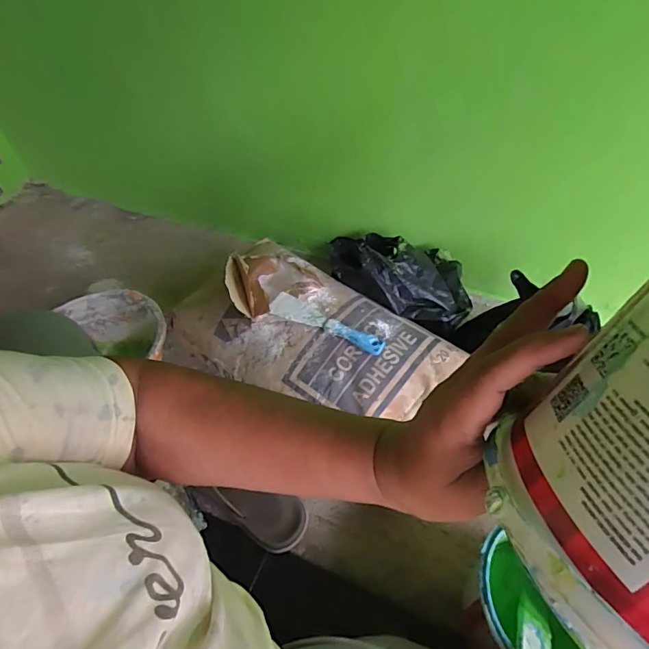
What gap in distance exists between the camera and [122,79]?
0.912 m

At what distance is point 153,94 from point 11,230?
72.3cm

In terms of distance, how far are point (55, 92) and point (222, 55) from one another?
1.794 ft

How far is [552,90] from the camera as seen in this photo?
2.100 feet

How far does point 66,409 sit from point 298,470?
0.148 meters

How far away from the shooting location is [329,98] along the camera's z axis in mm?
690

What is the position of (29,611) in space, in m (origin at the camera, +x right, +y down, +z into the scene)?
(-0.132, 0.129, 0.207)

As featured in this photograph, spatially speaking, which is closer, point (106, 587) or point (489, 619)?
point (106, 587)

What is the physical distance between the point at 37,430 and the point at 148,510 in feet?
0.260

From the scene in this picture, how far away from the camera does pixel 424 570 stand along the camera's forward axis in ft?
2.236

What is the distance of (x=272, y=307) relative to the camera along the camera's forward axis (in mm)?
797

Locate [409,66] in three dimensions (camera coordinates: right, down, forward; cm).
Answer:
(11.0, -33.2, 59.4)

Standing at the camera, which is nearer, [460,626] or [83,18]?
[460,626]

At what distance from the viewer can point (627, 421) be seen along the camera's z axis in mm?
169

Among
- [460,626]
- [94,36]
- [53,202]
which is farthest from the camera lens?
[53,202]

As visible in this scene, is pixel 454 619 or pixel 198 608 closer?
pixel 198 608

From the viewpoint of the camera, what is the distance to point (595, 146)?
70.4 cm

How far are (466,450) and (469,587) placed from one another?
0.542 metres

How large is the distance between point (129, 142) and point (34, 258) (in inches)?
16.48

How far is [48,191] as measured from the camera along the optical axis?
138.7 centimetres

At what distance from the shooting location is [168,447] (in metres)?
0.327

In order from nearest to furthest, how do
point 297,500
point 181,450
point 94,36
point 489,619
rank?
point 181,450
point 489,619
point 297,500
point 94,36

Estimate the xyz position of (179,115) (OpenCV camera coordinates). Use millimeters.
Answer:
(-298, -428, 946)
